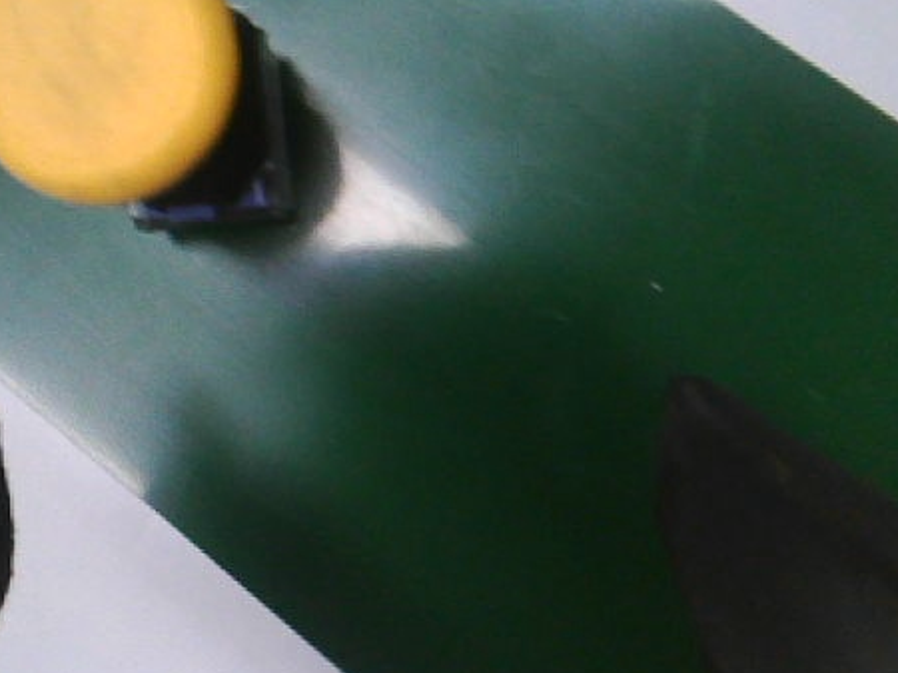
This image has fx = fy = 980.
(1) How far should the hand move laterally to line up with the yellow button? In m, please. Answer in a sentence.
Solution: The left-right offset of the yellow button with respect to the end effector is 0.032 m to the left.
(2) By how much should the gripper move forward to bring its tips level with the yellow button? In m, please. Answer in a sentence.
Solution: Moving straight along its axis, the tool tip reaches the level of the yellow button after 0.029 m.
